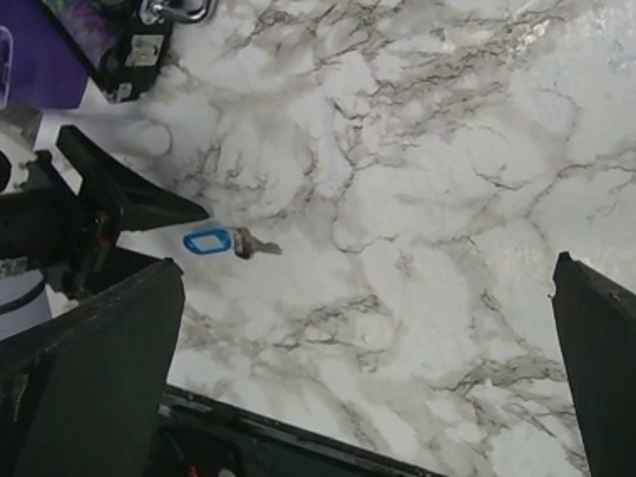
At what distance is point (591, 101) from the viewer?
29.7 cm

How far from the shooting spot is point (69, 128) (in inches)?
20.09

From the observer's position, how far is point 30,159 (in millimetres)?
513

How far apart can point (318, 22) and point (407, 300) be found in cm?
18.4

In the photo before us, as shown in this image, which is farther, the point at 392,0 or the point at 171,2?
the point at 171,2

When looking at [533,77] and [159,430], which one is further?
[159,430]

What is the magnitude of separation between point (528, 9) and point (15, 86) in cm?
47.8

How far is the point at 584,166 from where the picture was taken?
1.011ft

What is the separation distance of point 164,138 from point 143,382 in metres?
0.446

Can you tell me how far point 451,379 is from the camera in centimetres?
40.6

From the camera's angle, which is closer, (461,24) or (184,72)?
(461,24)

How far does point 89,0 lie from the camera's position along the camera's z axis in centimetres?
51.7

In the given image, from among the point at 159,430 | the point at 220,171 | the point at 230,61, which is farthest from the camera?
the point at 159,430

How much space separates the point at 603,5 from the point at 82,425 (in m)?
0.276

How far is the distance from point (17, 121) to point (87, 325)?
1.558 feet

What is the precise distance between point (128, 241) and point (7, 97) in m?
0.167

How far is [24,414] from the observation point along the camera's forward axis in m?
0.092

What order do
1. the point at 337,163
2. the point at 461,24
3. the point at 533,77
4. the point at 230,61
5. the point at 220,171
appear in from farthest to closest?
1. the point at 220,171
2. the point at 230,61
3. the point at 337,163
4. the point at 461,24
5. the point at 533,77

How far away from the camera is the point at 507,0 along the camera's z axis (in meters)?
0.314

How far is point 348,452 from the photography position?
19.58 inches

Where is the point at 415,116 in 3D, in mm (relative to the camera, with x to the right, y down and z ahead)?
(57, -71, 374)

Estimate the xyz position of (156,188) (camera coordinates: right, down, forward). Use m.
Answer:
(-0.122, -0.039, 0.518)

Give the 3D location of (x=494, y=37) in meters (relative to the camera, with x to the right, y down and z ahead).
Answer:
(0.091, -0.103, 0.325)
